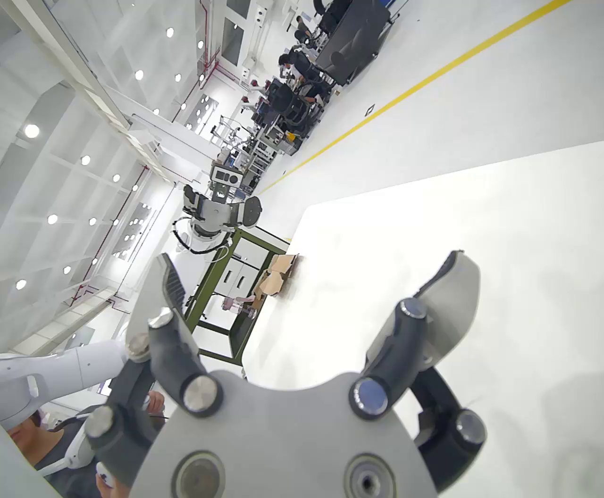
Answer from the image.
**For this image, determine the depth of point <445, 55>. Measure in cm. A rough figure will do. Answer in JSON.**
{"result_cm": 160}

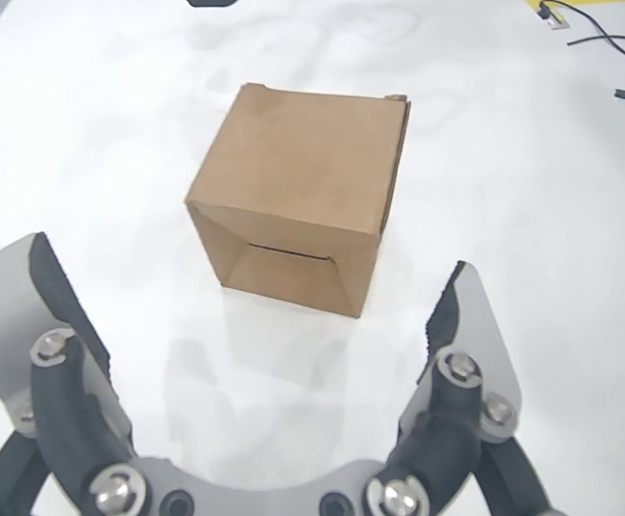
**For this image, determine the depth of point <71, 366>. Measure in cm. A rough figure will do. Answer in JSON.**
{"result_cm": 7}

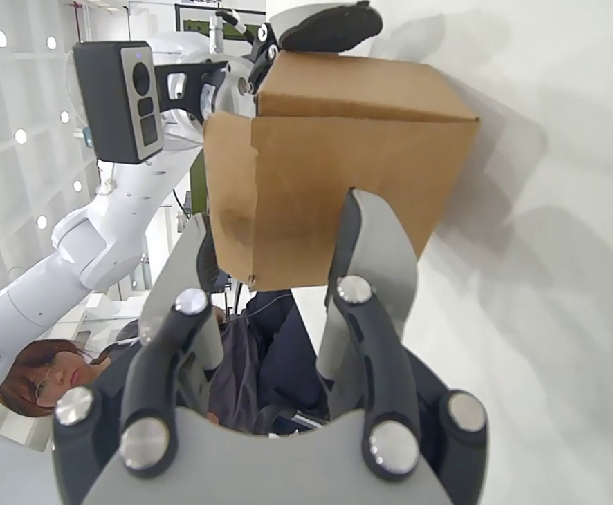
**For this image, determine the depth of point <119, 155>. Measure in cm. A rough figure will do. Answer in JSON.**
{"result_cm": 18}

